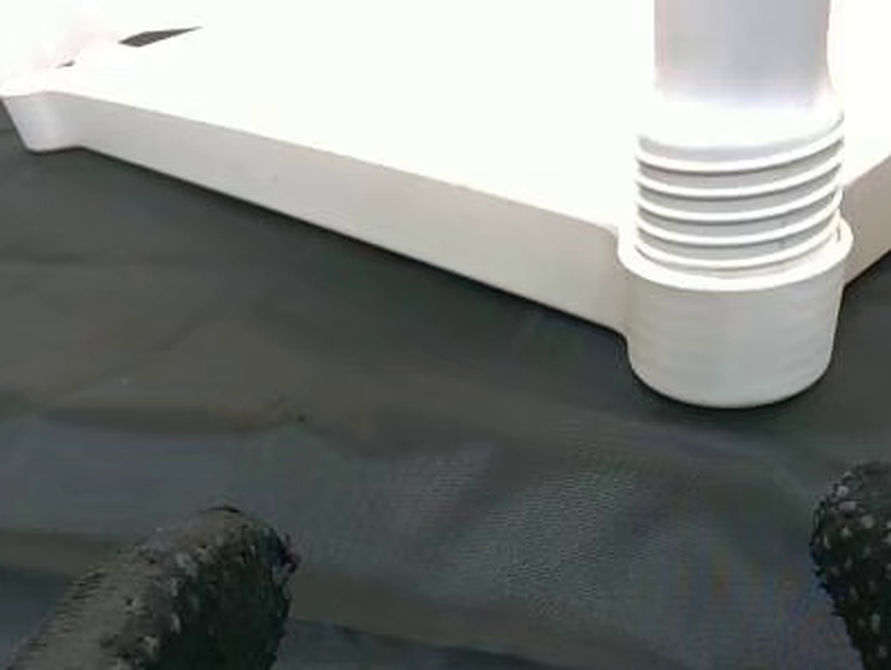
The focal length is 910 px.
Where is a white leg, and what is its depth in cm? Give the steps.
Pixel: (734, 247)
Endpoints: (637, 165), (838, 165)
Size in the image = 838 - 637 = 201 px
Physical size ~ 4.2 cm
Depth = focal length * physical size / size in the image = 910 * 4.2 / 201 = 19.0 cm
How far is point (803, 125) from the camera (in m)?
0.18
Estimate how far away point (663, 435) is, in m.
0.21
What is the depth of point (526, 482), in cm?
20.0
